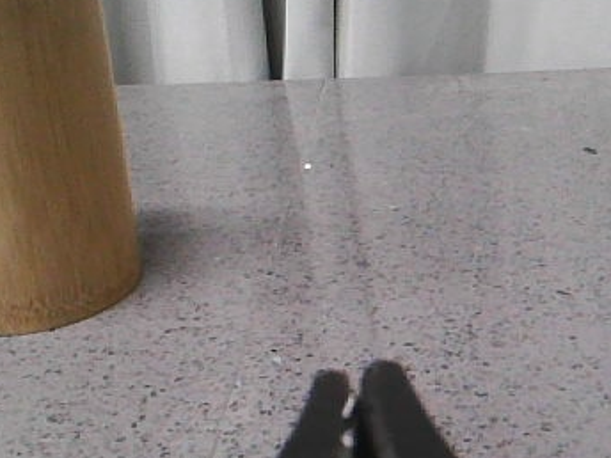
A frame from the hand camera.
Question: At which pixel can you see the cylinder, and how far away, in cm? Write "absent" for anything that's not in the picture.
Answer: [6, 144], 31.2 centimetres

